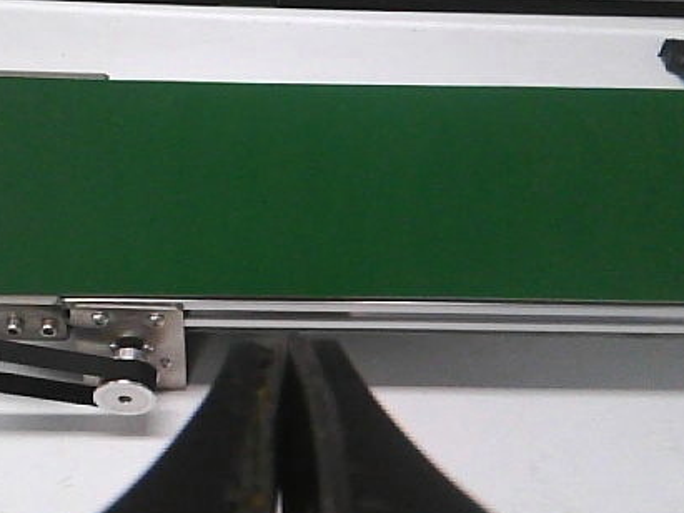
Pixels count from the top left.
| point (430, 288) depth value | 37 centimeters |
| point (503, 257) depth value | 38 centimeters |
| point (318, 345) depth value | 11 centimeters |
